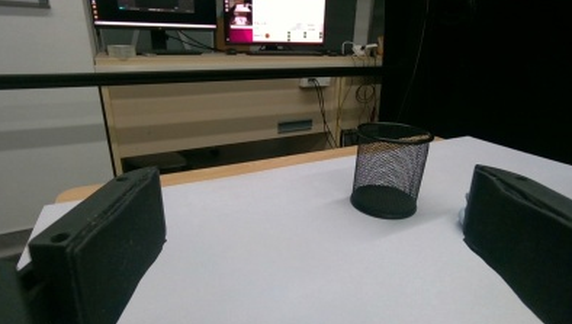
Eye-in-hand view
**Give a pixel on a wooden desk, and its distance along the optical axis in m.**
[224, 108], 1.50m

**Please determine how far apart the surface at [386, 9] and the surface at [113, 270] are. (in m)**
1.63m.

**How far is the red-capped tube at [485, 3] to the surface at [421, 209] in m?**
I can't see the red-capped tube here.

